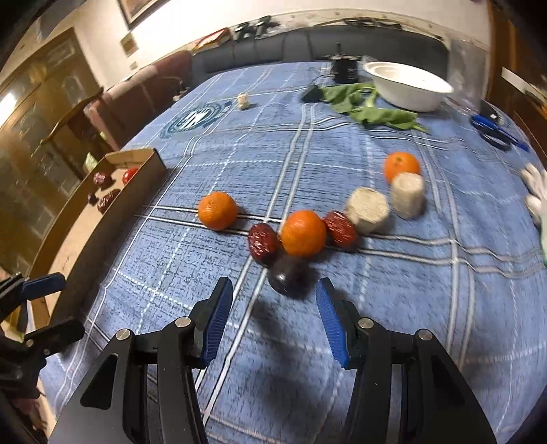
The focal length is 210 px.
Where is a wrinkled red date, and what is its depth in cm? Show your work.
Pixel: (263, 241)
Edges: (250, 254), (276, 233)
Size in the image = √((276 − 250)² + (254 − 233)²) = 33 px
Real size ≈ 2.3 cm
Depth = focal length × real size / size in the image = 210 × 2.3 / 33 = 14.6 cm
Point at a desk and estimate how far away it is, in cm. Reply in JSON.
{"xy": [427, 307], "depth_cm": 10.0}
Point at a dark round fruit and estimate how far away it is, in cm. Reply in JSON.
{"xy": [287, 278], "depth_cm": 12.1}
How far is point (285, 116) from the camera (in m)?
0.261
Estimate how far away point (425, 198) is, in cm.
14.1
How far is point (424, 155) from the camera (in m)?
0.169
